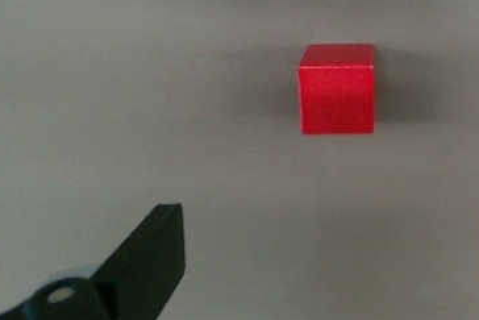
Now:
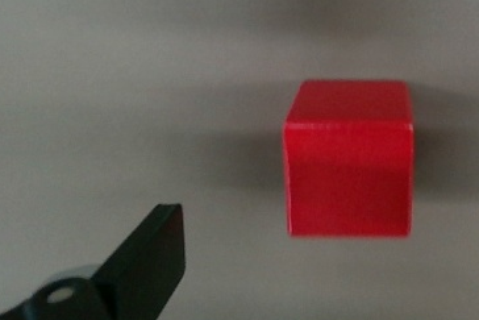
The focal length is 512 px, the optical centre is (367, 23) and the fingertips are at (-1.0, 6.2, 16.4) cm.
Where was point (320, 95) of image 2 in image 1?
[323, 53]
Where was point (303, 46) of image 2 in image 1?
[305, 21]
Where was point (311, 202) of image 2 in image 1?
[315, 112]
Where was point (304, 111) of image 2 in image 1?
[310, 59]
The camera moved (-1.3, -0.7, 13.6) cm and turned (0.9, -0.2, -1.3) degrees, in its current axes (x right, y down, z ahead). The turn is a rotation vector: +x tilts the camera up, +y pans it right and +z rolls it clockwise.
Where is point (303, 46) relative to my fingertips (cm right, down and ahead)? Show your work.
Match in image 1: (305, 21)
Lens distortion: small, but the shift is too small to rely on once the turn is undone
Depth ≈ 23.3 cm
Right of the camera = (x - centre x) · depth / focal length = (303 - 367) · 23.3 / 512 = -2.9 cm
Down from the camera = (y - centre y) · depth / focal length = (46 - 23) · 23.3 / 512 = 1.0 cm
Offset = (right, down, depth) - fingertips = (-2.9, 1.0, 23.3) - (-1.0, 6.2, 16.4) = (-1.9, -5.2, 6.9) cm
Between the fingers? no
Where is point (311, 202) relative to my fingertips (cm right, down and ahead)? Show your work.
Match in image 1: (315, 112)
Lens distortion: small
Corrected for the turn = (315, 112) rotated by (-0.9, 0.2, 1.3) degrees = (315, 119)
Shift in y = 119 - 202 = -83 px
Pixels from centre = 119 - 23 = 96 px
Depth = (focal length · move down - pixels from centre · move ahead) / shift = (512 · (-0.7) - 96 · 13.6) / (-83) = (-358.4 - 1305.6) / (-83) = -1664 / (-83) = 20.0 cm
Right of the camera = (x - centre x) · depth / focal length = (311 - 367) · 20.0 / 512 = -2.2 cm
Down from the camera = (y - centre y) · depth / focal length = (202 - 23) · 20.0 / 512 = 7.0 cm
Offset = (right, down, depth) - fingertips = (-2.2, 7.0, 20.0) - (-1.0, 6.2, 16.4) = (-1.2, 0.8, 3.6) cm
Between the fingers? no
